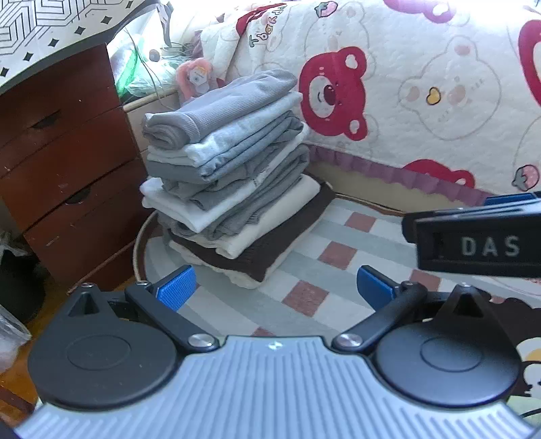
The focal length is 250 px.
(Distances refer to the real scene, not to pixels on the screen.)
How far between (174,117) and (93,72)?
1.006ft

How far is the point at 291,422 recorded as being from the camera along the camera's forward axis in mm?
36

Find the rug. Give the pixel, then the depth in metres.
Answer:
(304, 263), 0.542 metres

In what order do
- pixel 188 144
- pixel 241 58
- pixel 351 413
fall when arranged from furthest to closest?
1. pixel 241 58
2. pixel 188 144
3. pixel 351 413

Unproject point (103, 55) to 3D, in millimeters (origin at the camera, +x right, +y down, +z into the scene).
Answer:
(-359, -323, 355)

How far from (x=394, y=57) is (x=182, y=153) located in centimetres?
48.9

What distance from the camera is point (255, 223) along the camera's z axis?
433mm

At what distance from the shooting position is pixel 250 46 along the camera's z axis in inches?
26.33

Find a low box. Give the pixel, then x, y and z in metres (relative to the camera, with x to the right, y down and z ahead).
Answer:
[148,101], at (-0.420, -0.362, 0.696)

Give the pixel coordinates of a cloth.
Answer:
[44, 30]

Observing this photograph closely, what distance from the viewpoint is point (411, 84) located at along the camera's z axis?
442mm

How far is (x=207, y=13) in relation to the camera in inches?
37.11

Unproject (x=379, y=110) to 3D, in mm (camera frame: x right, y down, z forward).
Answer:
(239, -235, 519)

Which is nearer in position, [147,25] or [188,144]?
[188,144]

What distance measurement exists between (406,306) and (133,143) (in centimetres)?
61.3

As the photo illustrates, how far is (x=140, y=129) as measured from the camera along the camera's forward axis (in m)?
0.714

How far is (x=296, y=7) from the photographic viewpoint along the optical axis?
556mm

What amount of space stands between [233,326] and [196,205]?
24.0cm

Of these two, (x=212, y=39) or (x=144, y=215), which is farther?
(x=212, y=39)

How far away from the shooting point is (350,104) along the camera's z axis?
562mm
